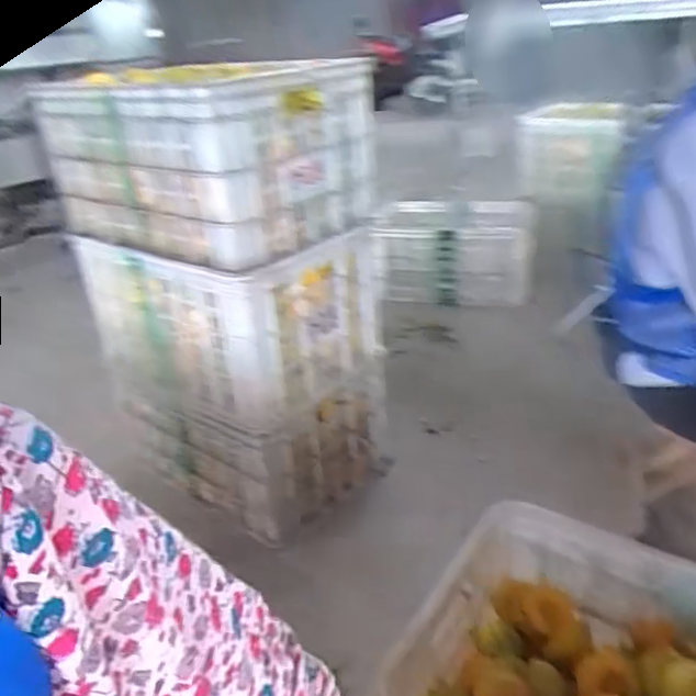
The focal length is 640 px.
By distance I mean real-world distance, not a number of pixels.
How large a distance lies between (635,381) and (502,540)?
1.212ft

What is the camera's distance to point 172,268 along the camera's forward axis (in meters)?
1.022

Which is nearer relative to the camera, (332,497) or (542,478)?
(332,497)

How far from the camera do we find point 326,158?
99.5 centimetres

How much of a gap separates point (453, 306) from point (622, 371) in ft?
3.031

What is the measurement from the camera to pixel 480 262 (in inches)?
76.73

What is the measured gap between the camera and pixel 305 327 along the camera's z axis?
3.523 feet

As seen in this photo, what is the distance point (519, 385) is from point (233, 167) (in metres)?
1.246

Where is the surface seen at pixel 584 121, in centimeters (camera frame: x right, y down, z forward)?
(69.4, -66.5, 187.9)

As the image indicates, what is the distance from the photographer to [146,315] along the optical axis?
1.180 meters

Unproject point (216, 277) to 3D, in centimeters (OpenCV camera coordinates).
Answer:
(-19.7, -10.6, 96.3)

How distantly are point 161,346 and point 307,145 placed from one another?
1.459ft

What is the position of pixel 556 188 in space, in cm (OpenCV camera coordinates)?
(68.6, -52.7, 211.4)

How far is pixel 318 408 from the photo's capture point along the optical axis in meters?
1.132

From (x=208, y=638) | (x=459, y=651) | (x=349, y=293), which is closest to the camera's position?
(x=208, y=638)

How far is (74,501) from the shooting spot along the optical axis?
0.223 meters

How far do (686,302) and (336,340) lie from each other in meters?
0.559

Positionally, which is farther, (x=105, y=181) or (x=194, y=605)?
(x=105, y=181)

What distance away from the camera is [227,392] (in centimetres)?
108.2

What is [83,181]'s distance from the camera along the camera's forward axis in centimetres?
114.3

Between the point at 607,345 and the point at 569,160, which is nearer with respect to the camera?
the point at 607,345

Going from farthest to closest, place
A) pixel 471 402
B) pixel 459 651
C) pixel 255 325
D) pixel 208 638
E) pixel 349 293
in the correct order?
pixel 471 402 > pixel 349 293 > pixel 255 325 > pixel 459 651 > pixel 208 638

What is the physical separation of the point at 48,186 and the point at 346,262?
1491 mm
